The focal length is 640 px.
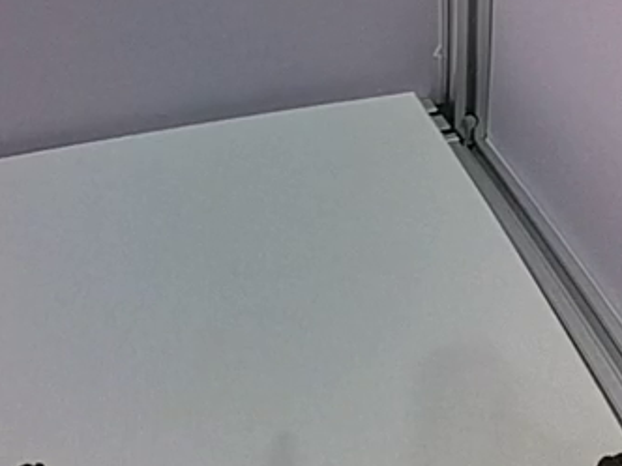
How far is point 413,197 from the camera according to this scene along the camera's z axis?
0.373 meters

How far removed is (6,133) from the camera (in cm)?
46.5

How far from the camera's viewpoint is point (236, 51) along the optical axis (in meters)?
0.461

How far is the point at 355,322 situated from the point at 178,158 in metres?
0.196

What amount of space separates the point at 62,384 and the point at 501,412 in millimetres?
195

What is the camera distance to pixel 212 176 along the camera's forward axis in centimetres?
40.9

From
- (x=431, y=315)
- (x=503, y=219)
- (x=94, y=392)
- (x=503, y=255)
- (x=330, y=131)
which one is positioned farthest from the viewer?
(x=330, y=131)

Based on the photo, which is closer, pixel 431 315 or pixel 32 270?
pixel 431 315

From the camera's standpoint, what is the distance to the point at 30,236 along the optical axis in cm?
37.1

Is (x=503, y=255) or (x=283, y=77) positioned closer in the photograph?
(x=503, y=255)

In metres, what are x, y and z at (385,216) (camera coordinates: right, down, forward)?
(0.042, -0.009, 0.361)

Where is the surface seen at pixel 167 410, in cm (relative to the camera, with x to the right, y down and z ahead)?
(-6.2, 7.7, 26.6)

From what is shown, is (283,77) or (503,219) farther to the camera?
(283,77)

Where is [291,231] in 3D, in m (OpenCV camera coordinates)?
(-0.011, -0.001, 0.358)

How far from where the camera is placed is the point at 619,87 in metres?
0.295

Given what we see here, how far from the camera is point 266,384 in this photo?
0.275 metres

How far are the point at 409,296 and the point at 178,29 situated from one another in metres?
0.266

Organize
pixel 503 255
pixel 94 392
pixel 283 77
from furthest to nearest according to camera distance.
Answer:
pixel 283 77 → pixel 503 255 → pixel 94 392

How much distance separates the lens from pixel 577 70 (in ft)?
1.096

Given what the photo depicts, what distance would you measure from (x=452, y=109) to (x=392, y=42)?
0.072m

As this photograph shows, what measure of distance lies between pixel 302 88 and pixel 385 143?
10.2cm

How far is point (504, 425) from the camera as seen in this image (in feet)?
0.807

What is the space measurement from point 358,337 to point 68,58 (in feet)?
1.001
